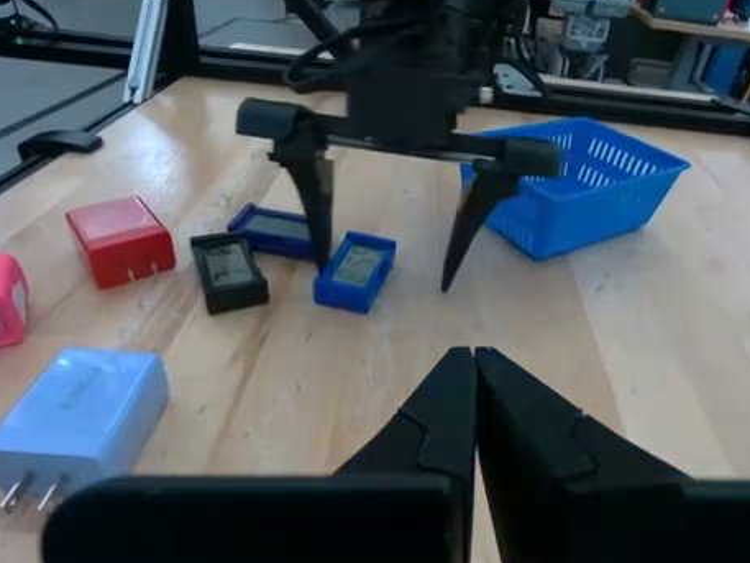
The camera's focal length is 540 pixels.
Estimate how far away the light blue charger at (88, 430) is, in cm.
21.3
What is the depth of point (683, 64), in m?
2.23
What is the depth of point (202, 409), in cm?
24.5
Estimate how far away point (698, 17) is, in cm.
181.8
